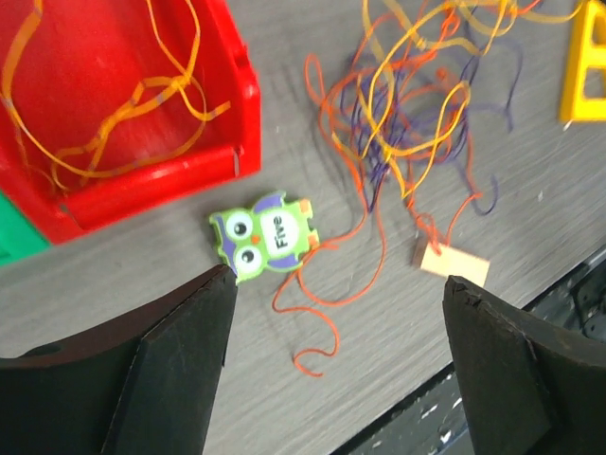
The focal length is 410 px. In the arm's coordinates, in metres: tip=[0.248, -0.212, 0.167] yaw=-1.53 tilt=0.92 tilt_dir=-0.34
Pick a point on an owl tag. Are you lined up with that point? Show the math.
Owl tag: pixel (267, 237)
Where the gripper would land if lowered vertically: (250, 248)
Offset right in the image ≈ 0.012 m
Offset up in the image ≈ 0.008 m
Image right, in the arm's axes = (cos(yaw), sin(yaw)) = (cos(-1.53), sin(-1.53)) = (0.041, -0.999)
Image up, in the arm's axes = (-sin(yaw), cos(yaw)) = (0.999, 0.041)
Move = offset right * image right + offset up * image up = 0.012 * (0.041, -0.999) + 0.008 * (0.999, 0.041) = (0.008, -0.012) m
Target = tip + move = (0.248, -0.212) + (0.008, -0.012) = (0.256, -0.224) m
Length of the move = sqrt(0.008^2 + (-0.012)^2) = 0.014 m
Lined up (within 0.02 m)? 0.014 < 0.02, so yes
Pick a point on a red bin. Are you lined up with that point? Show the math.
Red bin: pixel (91, 54)
Where the gripper would land if lowered vertically: (250, 248)
Offset right in the image ≈ -0.089 m
Offset up in the image ≈ 0.117 m
Image right, in the arm's axes = (cos(yaw), sin(yaw)) = (cos(-1.53), sin(-1.53)) = (0.041, -0.999)
Image up, in the arm's axes = (-sin(yaw), cos(yaw)) = (0.999, 0.041)
Move = offset right * image right + offset up * image up = -0.089 * (0.041, -0.999) + 0.117 * (0.999, 0.041) = (0.113, 0.094) m
Target = tip + move = (0.248, -0.212) + (0.113, 0.094) = (0.361, -0.118) m
Length of the move = sqrt(0.113^2 + 0.094^2) = 0.147 m
Lined up (within 0.02 m)? 0.147 >= 0.02, so no
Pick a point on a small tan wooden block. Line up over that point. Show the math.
Small tan wooden block: pixel (456, 263)
Where the gripper would land if lowered vertically: (250, 248)
Offset right in the image ≈ 0.182 m
Offset up in the image ≈ -0.020 m
Image right, in the arm's axes = (cos(yaw), sin(yaw)) = (cos(-1.53), sin(-1.53)) = (0.041, -0.999)
Image up, in the arm's axes = (-sin(yaw), cos(yaw)) = (0.999, 0.041)
Move = offset right * image right + offset up * image up = 0.182 * (0.041, -0.999) + (-0.020) * (0.999, 0.041) = (-0.013, -0.183) m
Target = tip + move = (0.248, -0.212) + (-0.013, -0.183) = (0.235, -0.395) m
Length of the move = sqrt((-0.013)^2 + (-0.183)^2) = 0.183 m
Already lined up (within 0.02 m)? 0.183 >= 0.02, so no
